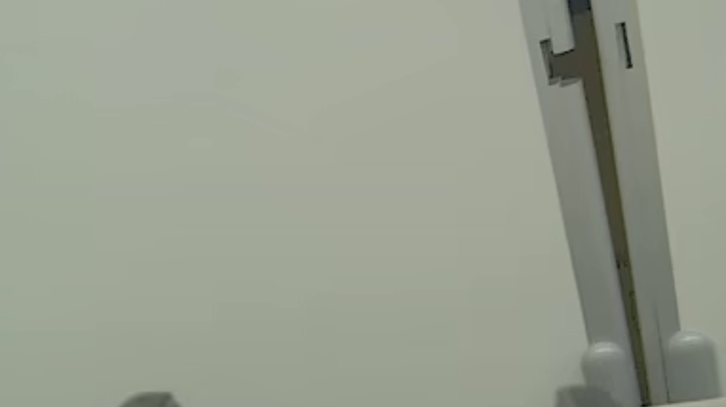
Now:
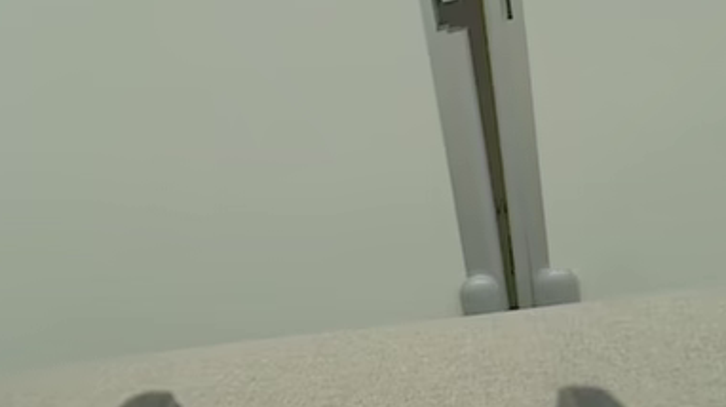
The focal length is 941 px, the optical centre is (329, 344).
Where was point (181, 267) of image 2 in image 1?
[283, 341]
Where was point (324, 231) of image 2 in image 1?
[432, 299]
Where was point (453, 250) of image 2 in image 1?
[571, 313]
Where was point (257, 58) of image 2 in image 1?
[356, 122]
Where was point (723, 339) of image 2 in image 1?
out of view
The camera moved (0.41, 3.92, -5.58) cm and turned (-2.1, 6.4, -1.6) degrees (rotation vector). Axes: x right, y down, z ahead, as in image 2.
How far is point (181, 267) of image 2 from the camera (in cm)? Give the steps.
In image 1: (283, 341)
Lens distortion: small
With the camera's turn undone = (283, 341) rotated by (2.1, -6.4, 1.6) degrees = (177, 303)
Shift in y = 303 − 267 = 36 px
Pixels from centre = 303 − 344 = -41 px
Depth = (focal length × move down − pixels from centre × move ahead) / shift = (941 × 3.92 − (-41) × (-5.58)) / 36 = (3688.72 − 228.78) / 36 = 3459.94 / 36 = 96.1 cm
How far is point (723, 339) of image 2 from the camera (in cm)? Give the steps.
In image 1: out of view, so can't triangulate
Depth by eye ≈ 43.3 cm
